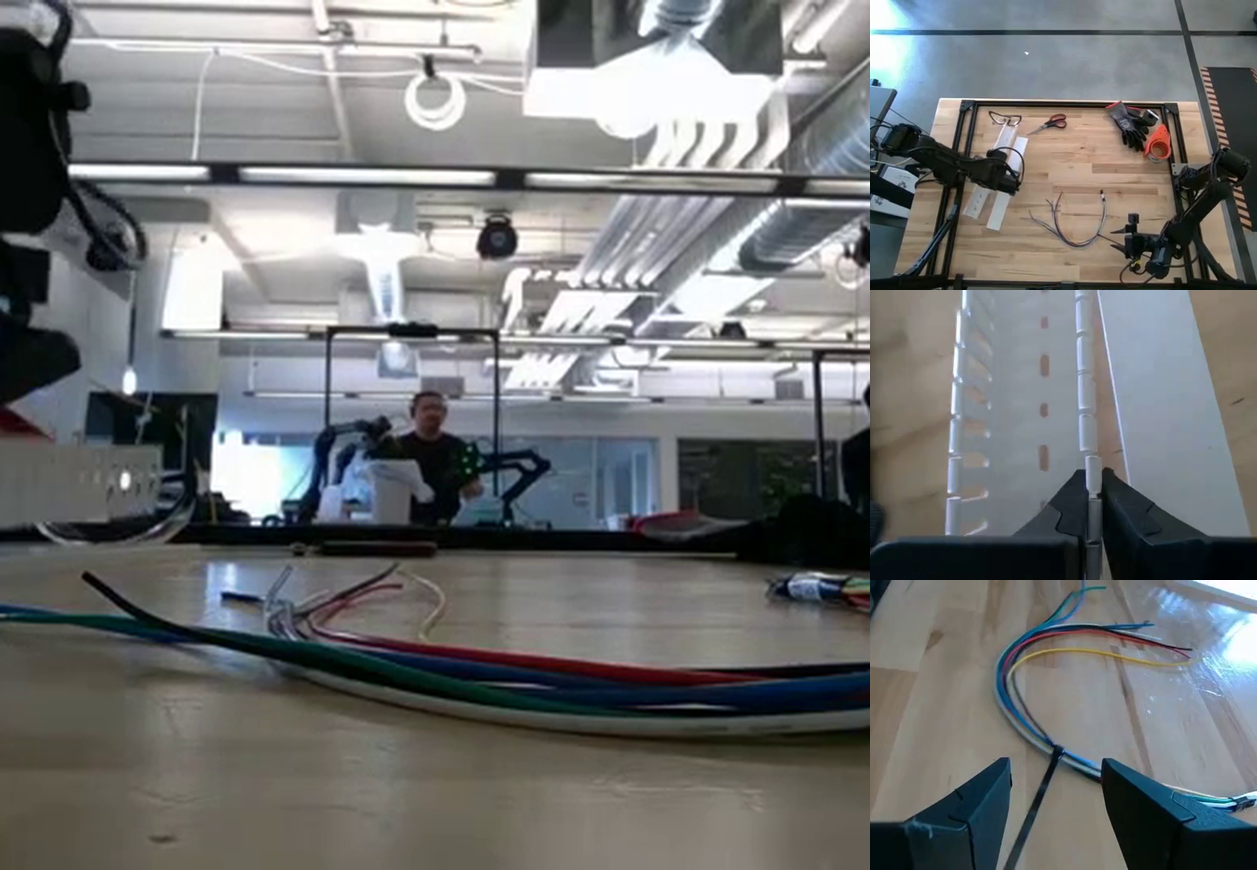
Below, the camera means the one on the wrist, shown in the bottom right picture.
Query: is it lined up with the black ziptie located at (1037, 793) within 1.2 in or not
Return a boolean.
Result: False
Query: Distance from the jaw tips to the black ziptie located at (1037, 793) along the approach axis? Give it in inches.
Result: 1.8
